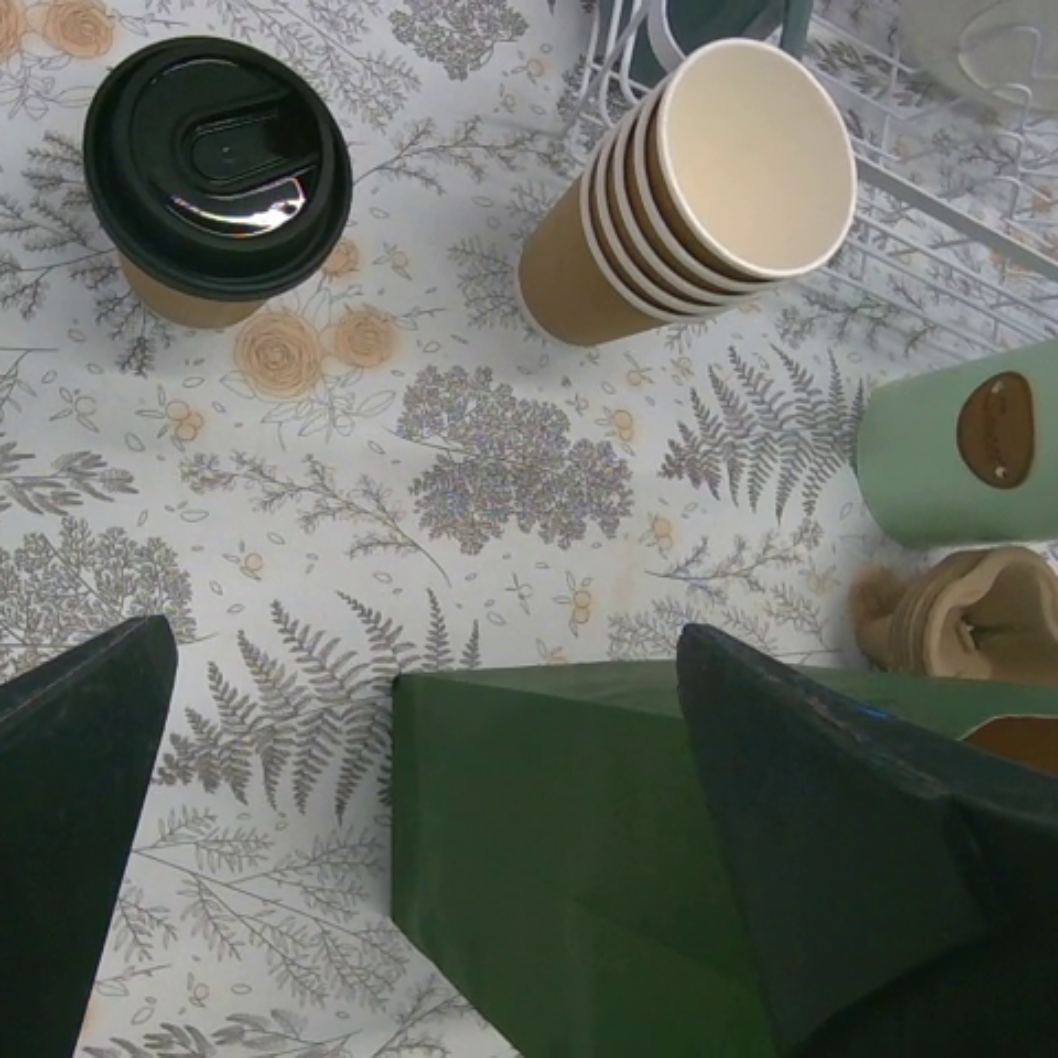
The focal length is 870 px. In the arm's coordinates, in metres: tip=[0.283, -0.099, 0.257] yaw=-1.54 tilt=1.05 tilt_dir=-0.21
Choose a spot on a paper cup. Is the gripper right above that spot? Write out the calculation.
Paper cup: at (752, 181)
Spot straight below the gripper: (212, 643)
Gap right in the picture ≈ 0.160 m
Gap up in the picture ≈ 0.164 m
Picture right, in the arm's axes = (cos(yaw), sin(yaw)) = (cos(-1.54), sin(-1.54)) = (0.031, -1.000)
Picture up, in the arm's axes = (-sin(yaw), cos(yaw)) = (1.000, 0.031)
Move = gap right × picture right + gap up × picture up = 0.160 × (0.031, -1.000) + 0.164 × (1.000, 0.031) = (0.169, -0.155) m
New position = tip + move = (0.283, -0.099) + (0.169, -0.155) = (0.452, -0.254) m
Length of the move = √(0.169² + (-0.155)²) = 0.229 m
Lined up (within 0.02 m)? 0.229 ≥ 0.02, so no
